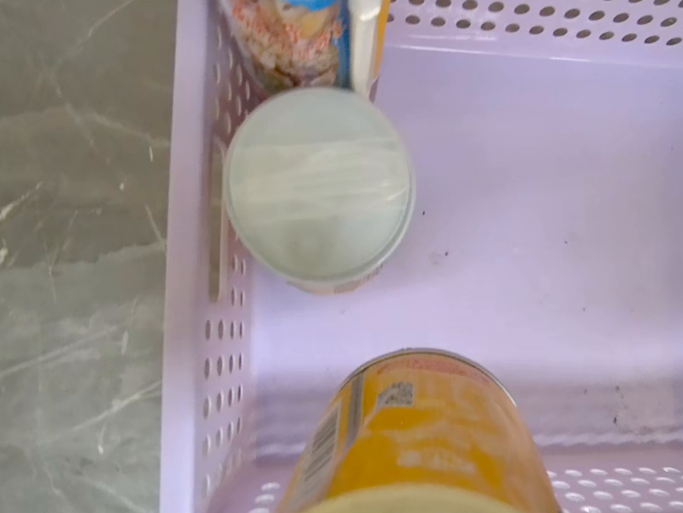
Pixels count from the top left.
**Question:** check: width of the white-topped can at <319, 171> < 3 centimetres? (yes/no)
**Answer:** No.

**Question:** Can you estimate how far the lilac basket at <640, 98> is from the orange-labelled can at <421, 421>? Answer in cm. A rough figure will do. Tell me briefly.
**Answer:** Around 29 centimetres, point to point.

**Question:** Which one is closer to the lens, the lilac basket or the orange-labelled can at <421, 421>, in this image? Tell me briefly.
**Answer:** The orange-labelled can is closer to the camera.

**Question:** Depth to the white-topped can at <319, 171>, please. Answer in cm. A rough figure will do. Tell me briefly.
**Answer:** Somewhere near 18 centimetres.

